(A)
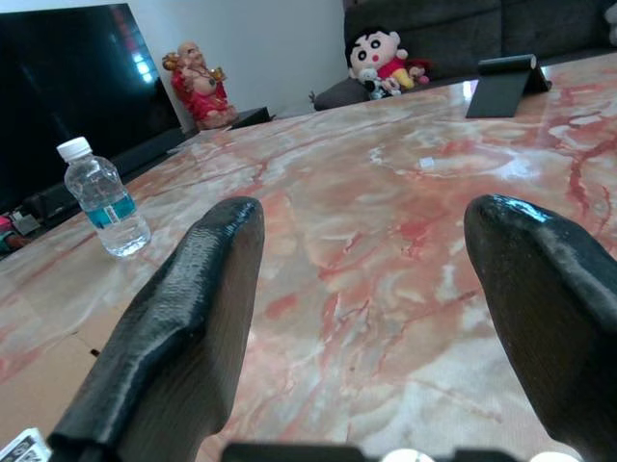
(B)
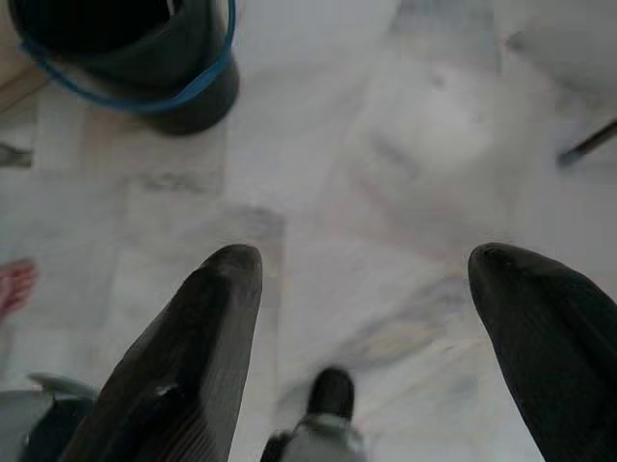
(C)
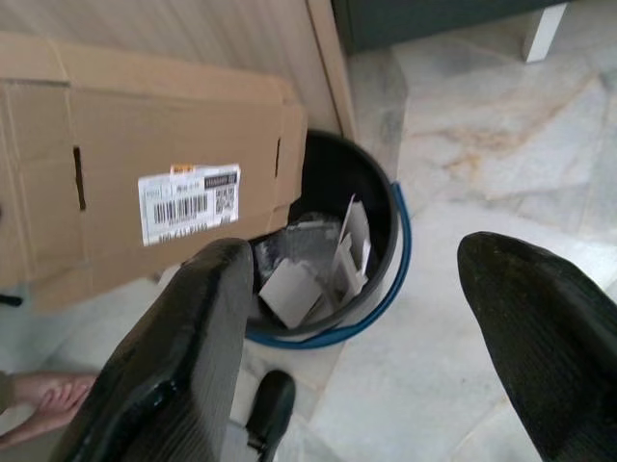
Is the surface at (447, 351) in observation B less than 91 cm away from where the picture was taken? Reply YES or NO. YES
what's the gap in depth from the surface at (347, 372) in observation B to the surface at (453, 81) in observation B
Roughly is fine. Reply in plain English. Behind the surface at (347, 372) in observation B, at a greater camera distance, sits the surface at (453, 81) in observation B, by 15 cm.
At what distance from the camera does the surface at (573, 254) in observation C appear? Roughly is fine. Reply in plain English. Seen from the camera, the surface at (573, 254) in observation C lies at a depth of 67 cm.
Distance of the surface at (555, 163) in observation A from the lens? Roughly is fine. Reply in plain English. The camera is separated from the surface at (555, 163) in observation A by 36 cm.
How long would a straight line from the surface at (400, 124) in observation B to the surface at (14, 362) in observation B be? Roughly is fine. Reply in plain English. Between the surface at (400, 124) in observation B and the surface at (14, 362) in observation B, the distance is 84 cm.
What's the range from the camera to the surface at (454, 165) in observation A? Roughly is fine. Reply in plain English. The range from the camera to the surface at (454, 165) in observation A is 42 cm.
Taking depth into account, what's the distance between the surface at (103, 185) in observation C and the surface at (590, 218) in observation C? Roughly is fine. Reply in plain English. The surface at (103, 185) in observation C and the surface at (590, 218) in observation C are 76 cm apart.
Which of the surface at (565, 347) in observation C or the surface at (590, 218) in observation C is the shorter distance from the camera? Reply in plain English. In the depth comparison of the surface at (565, 347) in observation C and the surface at (590, 218) in observation C, the closer one is the surface at (565, 347) in observation C.
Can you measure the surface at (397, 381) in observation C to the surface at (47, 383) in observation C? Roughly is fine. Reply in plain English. A string stretched from the surface at (397, 381) in observation C to the surface at (47, 383) in observation C would measure 65 cm.
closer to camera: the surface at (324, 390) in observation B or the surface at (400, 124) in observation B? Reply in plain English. Weighing the surface at (324, 390) in observation B against the surface at (400, 124) in observation B for camera distance, the nearer is the surface at (324, 390) in observation B.
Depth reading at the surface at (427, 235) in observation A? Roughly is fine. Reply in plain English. The range from the camera to the surface at (427, 235) in observation A is 32 cm.
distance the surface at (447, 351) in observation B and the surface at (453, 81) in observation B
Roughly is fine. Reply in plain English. In the real scene, the surface at (447, 351) in observation B and the surface at (453, 81) in observation B are separated by 53 cm, point to point.
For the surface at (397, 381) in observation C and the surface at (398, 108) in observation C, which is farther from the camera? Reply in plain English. Of the surface at (397, 381) in observation C and the surface at (398, 108) in observation C, the camera is farther from the surface at (398, 108) in observation C.
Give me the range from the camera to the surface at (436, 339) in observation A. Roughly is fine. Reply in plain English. The distance from the camera to the surface at (436, 339) in observation A is 22 cm.
